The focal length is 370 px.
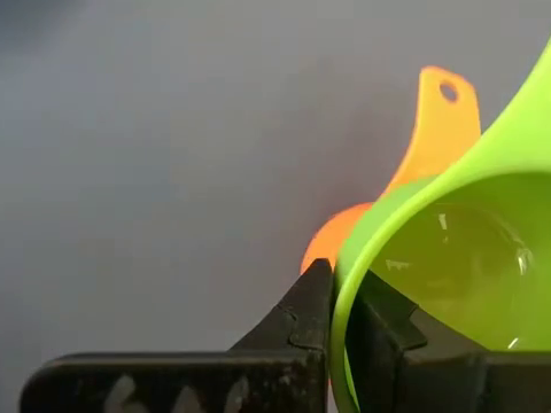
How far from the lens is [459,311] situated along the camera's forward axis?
11.6 centimetres

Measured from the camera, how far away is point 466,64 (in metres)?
0.205

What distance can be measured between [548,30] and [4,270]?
316 millimetres

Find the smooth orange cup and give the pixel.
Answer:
(425, 137)

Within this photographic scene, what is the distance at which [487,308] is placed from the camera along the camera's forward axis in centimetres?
11.6

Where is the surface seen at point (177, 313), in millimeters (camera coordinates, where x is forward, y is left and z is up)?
(180, 46, -51)

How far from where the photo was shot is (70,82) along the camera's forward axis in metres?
0.166

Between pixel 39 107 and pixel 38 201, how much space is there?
40 mm

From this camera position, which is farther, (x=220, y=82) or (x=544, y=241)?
(x=220, y=82)

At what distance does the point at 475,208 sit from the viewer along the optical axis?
0.114 m

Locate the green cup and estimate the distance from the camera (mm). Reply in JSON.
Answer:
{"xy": [505, 264], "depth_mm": 115}

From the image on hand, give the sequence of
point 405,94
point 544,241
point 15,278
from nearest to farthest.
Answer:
point 544,241, point 15,278, point 405,94

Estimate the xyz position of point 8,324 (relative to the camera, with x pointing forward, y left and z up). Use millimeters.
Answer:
(165, 114, -50)

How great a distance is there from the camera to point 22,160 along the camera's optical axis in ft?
0.539

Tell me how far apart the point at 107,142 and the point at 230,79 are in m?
0.063

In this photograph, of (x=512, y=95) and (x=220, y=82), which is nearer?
(x=220, y=82)

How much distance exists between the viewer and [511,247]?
0.114 meters

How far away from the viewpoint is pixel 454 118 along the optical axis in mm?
181

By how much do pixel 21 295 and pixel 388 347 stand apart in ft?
0.545
